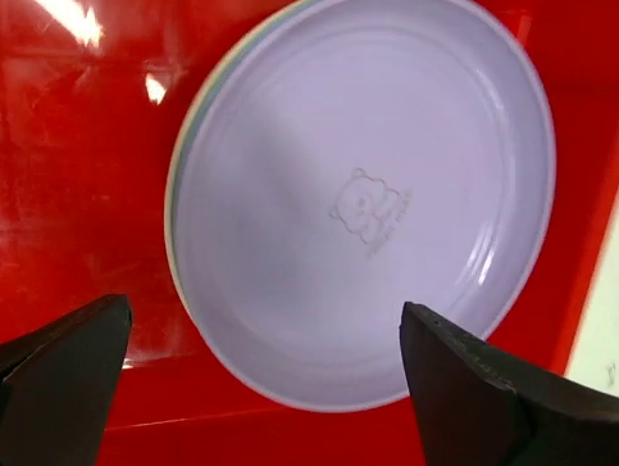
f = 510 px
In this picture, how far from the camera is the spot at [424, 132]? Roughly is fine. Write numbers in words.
twenty-five centimetres
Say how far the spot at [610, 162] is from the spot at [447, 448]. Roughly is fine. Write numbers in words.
twenty-one centimetres
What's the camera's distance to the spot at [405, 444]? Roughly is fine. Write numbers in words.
thirty-one centimetres
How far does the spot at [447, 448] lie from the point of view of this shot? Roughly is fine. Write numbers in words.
eleven centimetres
